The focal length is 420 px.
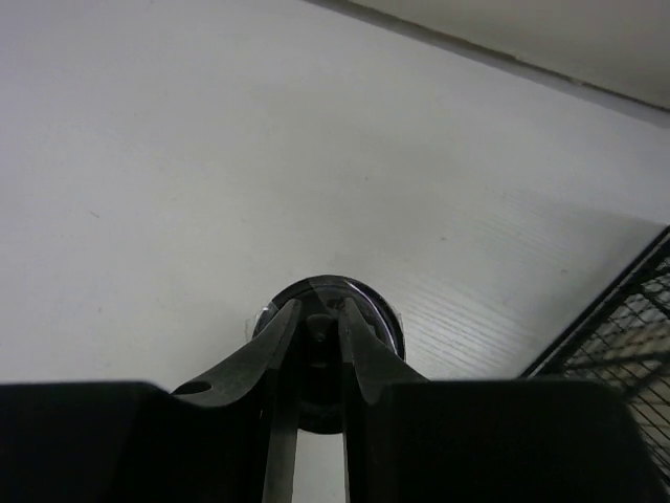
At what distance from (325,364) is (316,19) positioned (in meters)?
0.367

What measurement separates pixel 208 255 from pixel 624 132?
343 mm

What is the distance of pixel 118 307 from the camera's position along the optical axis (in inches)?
12.31

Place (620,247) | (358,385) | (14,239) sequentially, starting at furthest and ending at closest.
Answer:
(14,239)
(620,247)
(358,385)

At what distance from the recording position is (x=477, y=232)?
0.309 metres

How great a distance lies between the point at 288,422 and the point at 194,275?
24.3cm

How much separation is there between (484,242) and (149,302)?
0.837 feet

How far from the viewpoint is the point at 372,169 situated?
333mm

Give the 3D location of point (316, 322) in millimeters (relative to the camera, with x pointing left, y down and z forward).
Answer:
(6, 21, 130)

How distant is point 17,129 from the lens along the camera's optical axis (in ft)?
1.238

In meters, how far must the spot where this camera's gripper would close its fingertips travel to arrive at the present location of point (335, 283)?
0.024

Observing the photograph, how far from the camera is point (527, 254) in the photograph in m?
0.300

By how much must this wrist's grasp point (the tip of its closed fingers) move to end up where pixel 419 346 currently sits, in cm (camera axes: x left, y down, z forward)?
(-6.2, 4.4, 13.6)

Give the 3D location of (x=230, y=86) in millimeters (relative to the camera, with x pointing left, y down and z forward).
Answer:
(96, -152, 372)

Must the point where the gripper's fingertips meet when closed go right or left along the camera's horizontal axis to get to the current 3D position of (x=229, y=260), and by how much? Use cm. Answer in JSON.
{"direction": "left", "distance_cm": 7.7}

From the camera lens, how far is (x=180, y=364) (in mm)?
295

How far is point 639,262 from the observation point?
29.0 cm

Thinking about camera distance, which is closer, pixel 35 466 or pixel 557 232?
pixel 35 466

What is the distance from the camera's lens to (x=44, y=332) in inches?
12.25

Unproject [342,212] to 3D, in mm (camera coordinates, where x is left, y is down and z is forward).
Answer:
(-4, -33, 323)

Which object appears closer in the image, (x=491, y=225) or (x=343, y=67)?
(x=491, y=225)

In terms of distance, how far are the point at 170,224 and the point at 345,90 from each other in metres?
0.188

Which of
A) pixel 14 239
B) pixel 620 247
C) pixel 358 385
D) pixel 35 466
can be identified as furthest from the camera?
pixel 14 239

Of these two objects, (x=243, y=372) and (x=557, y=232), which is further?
(x=557, y=232)

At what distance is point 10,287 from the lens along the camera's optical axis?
326 millimetres

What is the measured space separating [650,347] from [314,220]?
0.799ft

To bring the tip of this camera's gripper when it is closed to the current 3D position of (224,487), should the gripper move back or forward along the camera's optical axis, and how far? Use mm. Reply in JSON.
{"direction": "back", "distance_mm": 94}
